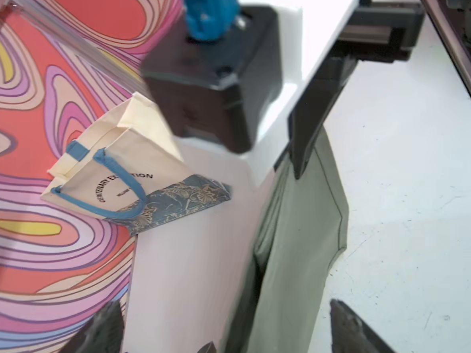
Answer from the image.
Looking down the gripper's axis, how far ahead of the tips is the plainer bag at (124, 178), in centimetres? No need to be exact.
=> Close to 36cm.
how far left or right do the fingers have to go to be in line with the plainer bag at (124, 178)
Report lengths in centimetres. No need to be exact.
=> Something like 18cm left.
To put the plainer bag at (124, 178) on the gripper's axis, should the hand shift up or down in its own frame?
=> You'd move down.
